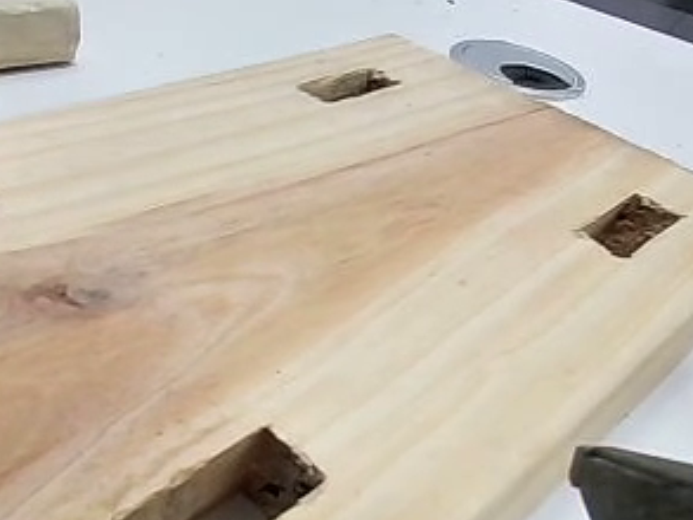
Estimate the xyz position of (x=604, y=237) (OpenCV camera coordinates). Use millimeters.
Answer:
(58, -4, 181)

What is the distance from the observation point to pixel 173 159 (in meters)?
0.163

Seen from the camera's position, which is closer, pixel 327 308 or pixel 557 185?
pixel 327 308

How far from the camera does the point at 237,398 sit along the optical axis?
10.6 cm

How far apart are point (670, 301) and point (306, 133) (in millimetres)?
89

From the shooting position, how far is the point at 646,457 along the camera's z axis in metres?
0.088

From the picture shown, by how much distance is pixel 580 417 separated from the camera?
121 mm

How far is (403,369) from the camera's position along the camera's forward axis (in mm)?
119

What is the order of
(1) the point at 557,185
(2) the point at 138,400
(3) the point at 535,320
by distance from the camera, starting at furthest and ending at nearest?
(1) the point at 557,185, (3) the point at 535,320, (2) the point at 138,400

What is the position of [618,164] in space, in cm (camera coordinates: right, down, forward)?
(6.7, -2.2, 20.3)

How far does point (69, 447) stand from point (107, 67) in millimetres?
204

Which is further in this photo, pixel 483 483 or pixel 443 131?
pixel 443 131

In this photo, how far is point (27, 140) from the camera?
0.512 ft

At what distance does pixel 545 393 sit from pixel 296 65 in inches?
5.32

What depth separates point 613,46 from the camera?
415 millimetres

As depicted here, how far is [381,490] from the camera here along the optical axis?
97 mm

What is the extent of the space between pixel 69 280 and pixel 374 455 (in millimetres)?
61

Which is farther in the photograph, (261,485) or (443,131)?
(443,131)

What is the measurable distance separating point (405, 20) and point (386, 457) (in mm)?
307

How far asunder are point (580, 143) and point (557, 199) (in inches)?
1.39

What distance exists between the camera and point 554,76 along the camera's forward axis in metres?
0.354

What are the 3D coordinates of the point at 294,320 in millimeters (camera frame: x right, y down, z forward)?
(-9, 10, 124)

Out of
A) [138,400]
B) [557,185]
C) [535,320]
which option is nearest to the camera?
[138,400]
